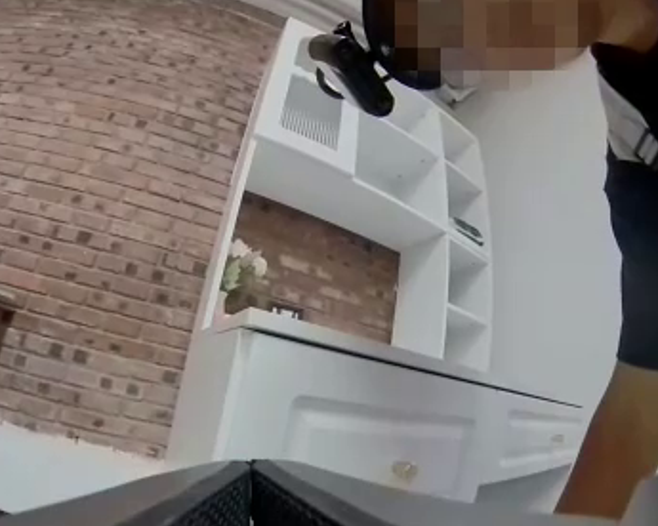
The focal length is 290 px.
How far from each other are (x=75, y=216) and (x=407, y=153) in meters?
1.25

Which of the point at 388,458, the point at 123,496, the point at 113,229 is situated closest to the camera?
the point at 123,496

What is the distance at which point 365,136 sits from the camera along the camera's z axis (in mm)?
1141

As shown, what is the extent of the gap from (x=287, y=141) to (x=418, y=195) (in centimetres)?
66.7

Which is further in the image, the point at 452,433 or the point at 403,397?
the point at 452,433

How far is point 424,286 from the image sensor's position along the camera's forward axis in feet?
3.54

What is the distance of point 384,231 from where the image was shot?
1147 millimetres

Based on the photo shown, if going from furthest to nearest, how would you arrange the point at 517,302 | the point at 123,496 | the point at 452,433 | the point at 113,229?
the point at 517,302 > the point at 113,229 > the point at 452,433 > the point at 123,496

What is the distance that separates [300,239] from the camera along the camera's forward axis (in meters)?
1.12

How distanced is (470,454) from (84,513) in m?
0.48

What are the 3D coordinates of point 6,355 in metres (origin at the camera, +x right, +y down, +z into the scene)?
(-0.928, 0.237, 0.479)

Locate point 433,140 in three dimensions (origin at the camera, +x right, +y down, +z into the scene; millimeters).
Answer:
(463, -534, 1261)

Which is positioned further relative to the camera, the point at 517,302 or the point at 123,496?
the point at 517,302

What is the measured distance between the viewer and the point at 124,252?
765 mm

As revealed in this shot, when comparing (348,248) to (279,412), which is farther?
(348,248)

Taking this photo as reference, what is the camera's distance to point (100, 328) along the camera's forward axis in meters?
0.66

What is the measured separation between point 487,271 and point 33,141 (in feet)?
5.93

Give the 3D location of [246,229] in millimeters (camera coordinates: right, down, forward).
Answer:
(-289, -126, 1015)

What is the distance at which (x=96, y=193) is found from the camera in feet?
2.50

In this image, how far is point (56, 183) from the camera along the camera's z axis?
0.69 meters

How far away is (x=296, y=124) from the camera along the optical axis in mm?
825

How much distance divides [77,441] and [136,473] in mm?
212

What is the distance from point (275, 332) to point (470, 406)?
316mm
